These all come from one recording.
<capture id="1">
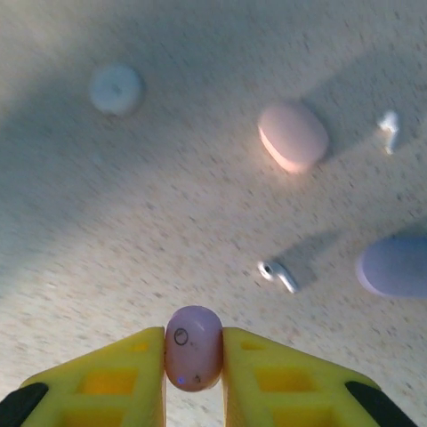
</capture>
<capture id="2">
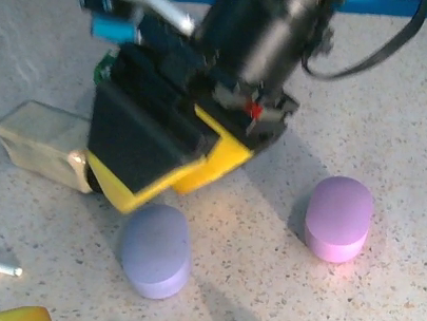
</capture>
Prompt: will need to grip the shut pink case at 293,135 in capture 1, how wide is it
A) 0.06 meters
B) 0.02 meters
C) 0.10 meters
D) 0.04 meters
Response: A

